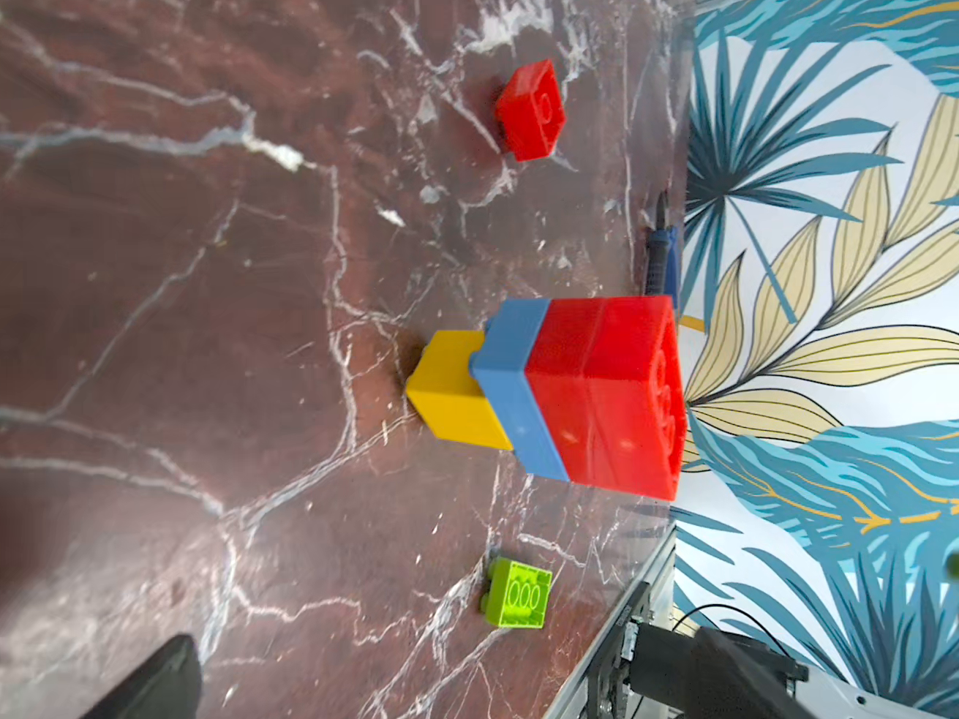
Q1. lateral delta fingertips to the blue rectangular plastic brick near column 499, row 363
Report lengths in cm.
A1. 1.9 cm right

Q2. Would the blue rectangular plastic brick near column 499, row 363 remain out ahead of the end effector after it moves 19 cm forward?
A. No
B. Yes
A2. A

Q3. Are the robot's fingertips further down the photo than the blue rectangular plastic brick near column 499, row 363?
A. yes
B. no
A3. A

